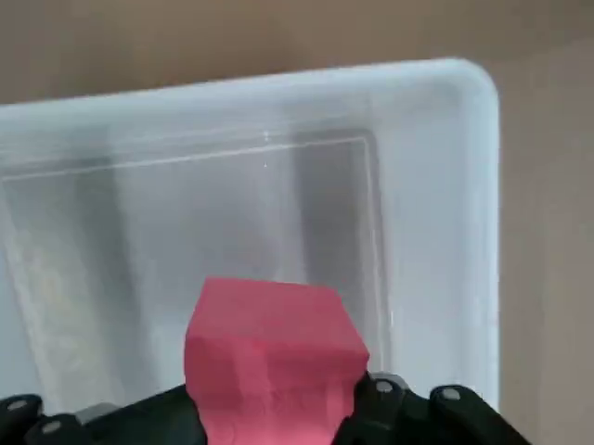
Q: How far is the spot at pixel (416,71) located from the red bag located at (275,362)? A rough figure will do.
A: 10 cm
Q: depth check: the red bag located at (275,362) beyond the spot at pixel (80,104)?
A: yes
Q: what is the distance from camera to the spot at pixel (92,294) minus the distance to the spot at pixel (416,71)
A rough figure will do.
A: 11 cm
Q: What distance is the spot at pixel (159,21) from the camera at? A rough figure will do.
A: 19 cm
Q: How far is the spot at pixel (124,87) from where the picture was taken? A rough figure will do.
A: 19 cm
